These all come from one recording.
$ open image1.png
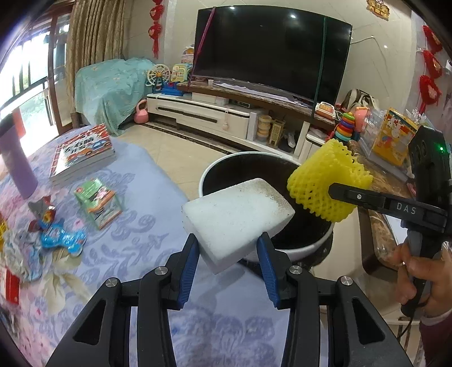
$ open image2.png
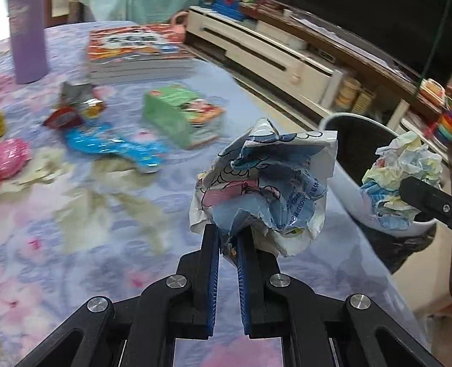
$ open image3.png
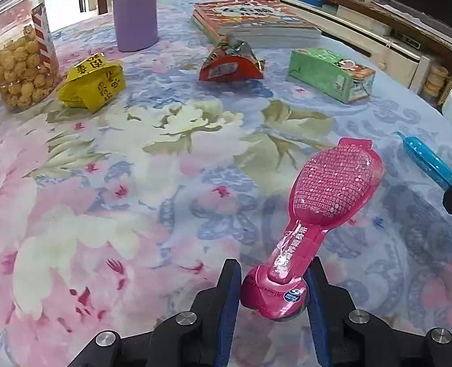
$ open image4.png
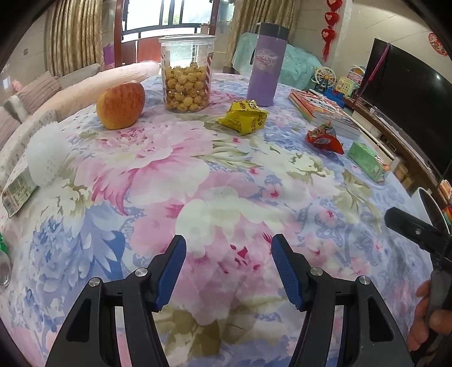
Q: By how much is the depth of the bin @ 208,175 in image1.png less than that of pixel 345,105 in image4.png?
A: 0.993 m.
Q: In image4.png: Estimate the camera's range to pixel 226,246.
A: 0.148 m.
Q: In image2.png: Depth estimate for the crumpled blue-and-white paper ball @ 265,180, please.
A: 0.111 m.
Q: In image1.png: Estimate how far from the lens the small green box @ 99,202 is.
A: 0.190 m.
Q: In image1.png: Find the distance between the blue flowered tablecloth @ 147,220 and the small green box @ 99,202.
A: 0.073 m.
